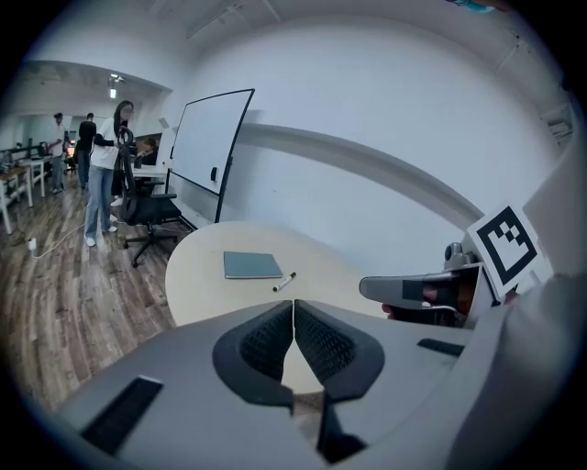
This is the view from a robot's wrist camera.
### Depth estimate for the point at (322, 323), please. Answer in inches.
Somewhere near 3.0 inches.

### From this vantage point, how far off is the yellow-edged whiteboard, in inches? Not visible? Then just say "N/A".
N/A

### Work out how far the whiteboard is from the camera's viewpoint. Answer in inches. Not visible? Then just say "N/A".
Close to 41.5 inches.

